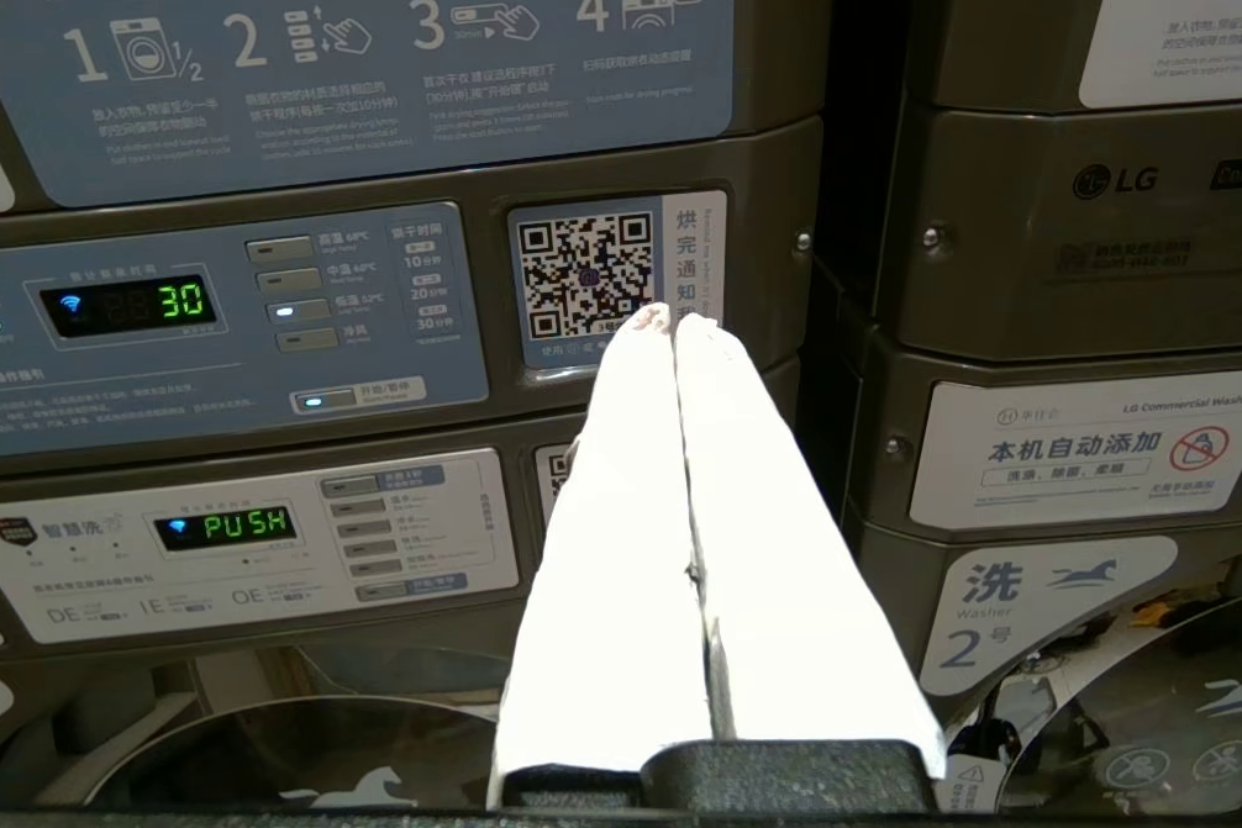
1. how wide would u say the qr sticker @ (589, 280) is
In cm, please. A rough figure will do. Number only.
6
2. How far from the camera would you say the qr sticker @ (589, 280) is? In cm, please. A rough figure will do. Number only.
39
